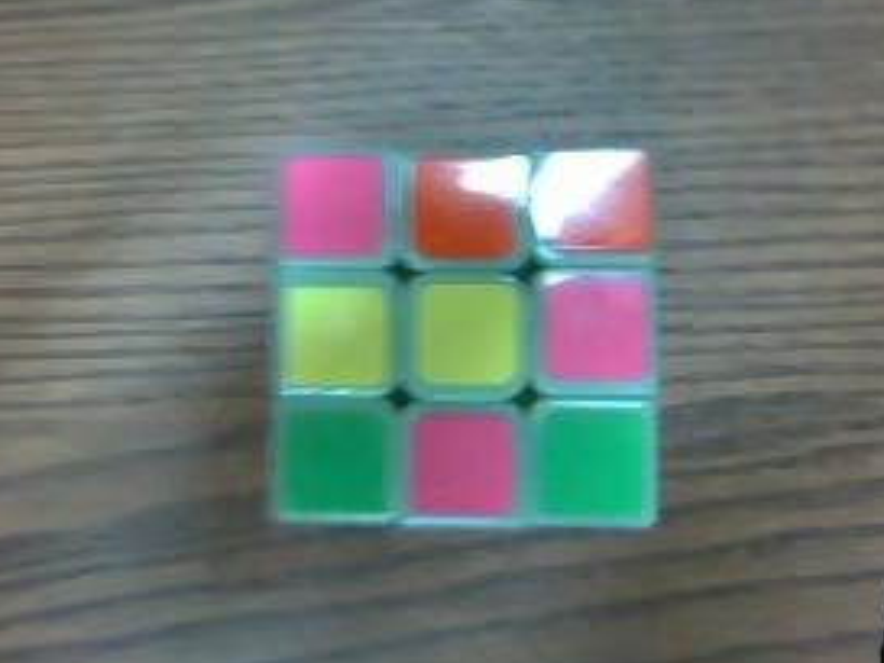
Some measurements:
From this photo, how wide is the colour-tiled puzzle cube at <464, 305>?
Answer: Probably around 5.4cm.
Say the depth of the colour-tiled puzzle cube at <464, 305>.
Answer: I'd say 15.1cm.
